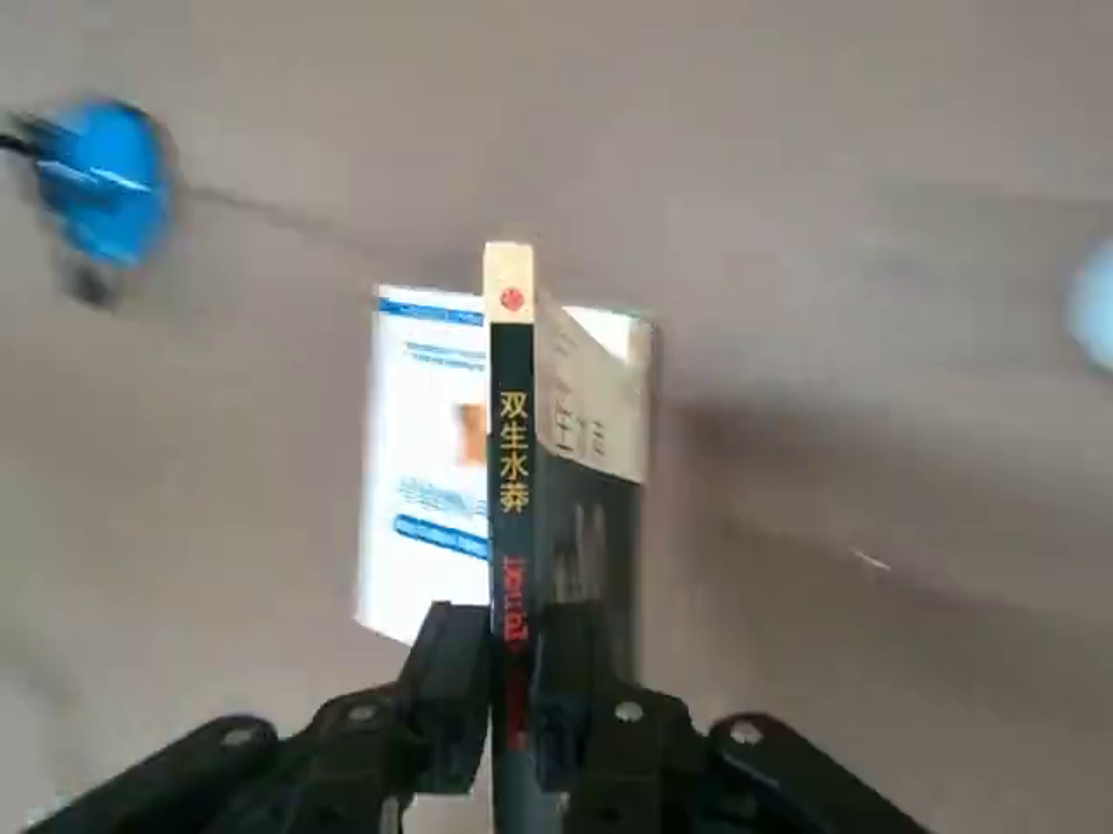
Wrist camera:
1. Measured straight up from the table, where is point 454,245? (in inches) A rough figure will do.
0 in
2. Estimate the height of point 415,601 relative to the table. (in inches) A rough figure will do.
2 in
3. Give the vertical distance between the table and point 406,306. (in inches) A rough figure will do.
2 in
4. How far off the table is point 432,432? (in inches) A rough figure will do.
2 in
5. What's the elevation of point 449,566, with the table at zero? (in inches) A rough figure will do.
2 in
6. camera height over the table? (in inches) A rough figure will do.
16 in
